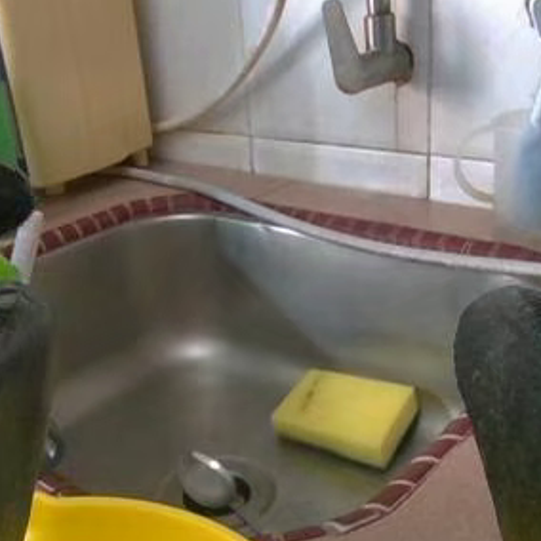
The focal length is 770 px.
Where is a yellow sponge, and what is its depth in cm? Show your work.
Pixel: (347, 416)
Edge pixels: (290, 392), (404, 431)
Apparent size = √((404 - 290)² + (431 - 392)²) = 120 px
Real size ≈ 9.5 cm
Depth = focal length · real size / apparent size = 770 · 9.5 / 120 = 61.0 cm
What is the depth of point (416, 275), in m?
0.543
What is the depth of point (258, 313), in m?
0.683
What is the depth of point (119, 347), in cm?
70.5
